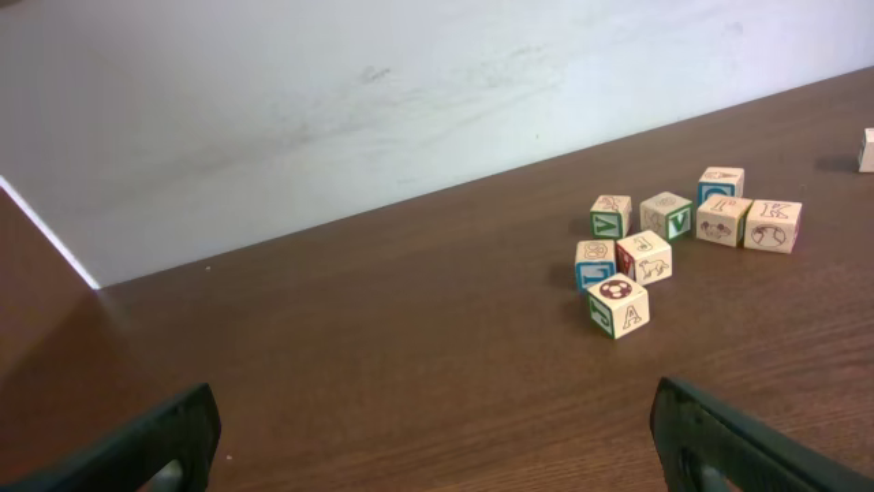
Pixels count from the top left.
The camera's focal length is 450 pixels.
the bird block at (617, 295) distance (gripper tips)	0.248 m
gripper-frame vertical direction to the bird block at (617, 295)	down
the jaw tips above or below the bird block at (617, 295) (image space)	below
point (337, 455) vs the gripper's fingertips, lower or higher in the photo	lower
